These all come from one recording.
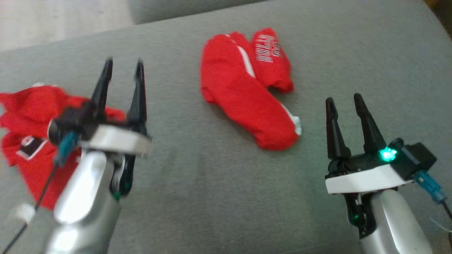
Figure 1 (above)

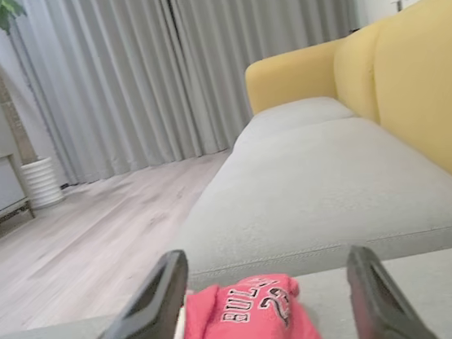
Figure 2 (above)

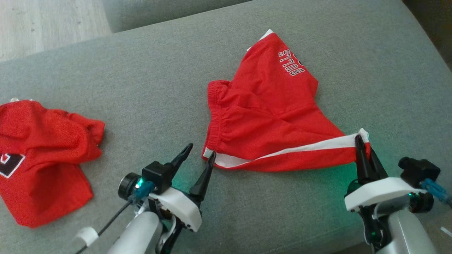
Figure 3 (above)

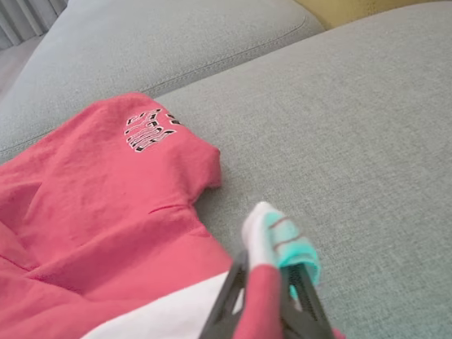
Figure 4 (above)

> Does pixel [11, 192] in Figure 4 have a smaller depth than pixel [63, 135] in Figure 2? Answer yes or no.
yes
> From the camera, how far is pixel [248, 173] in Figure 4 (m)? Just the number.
0.24
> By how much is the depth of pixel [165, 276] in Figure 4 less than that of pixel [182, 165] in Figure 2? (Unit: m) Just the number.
3.38
